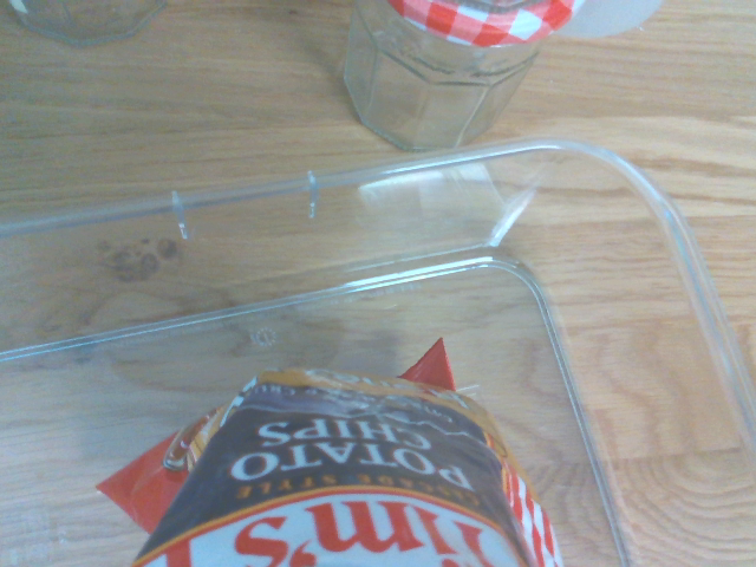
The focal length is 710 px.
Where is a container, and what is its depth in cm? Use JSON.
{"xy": [77, 23], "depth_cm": 29.7}
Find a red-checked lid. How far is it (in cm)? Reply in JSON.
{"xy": [476, 23], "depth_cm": 23.5}
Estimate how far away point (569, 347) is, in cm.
30.8
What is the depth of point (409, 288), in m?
0.303
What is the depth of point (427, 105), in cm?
29.0
